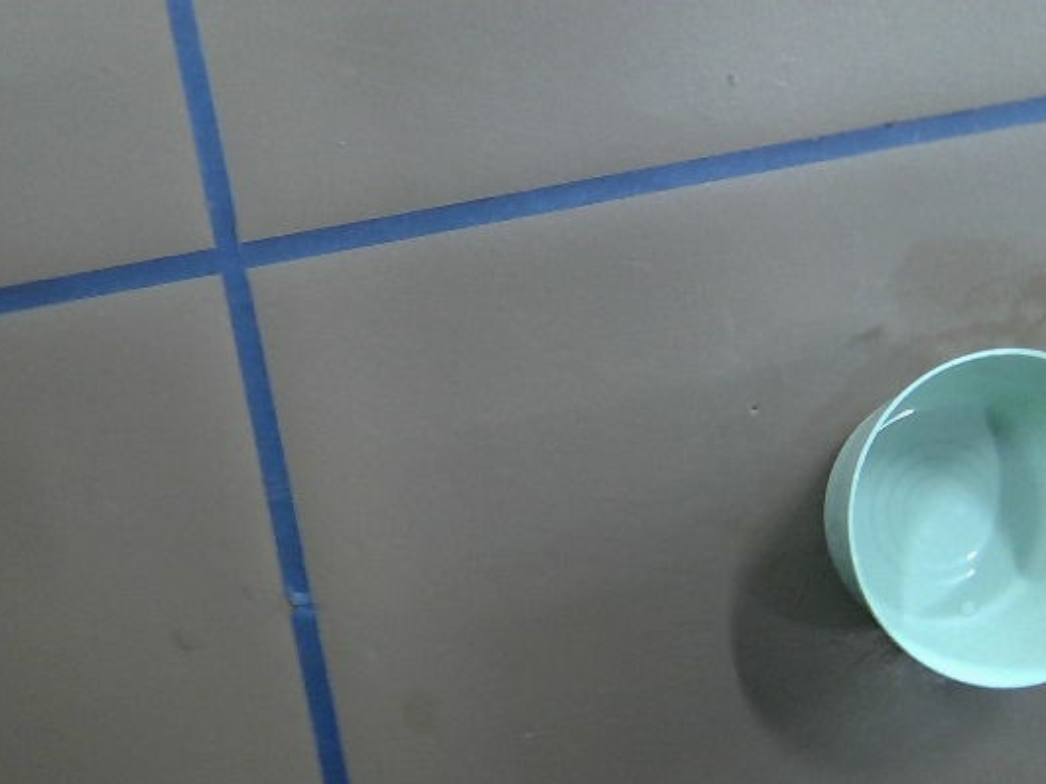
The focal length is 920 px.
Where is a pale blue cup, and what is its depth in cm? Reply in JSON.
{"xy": [966, 497], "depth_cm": 36.3}
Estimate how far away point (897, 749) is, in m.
0.37
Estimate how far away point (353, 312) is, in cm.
34.9
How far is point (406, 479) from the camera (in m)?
0.35
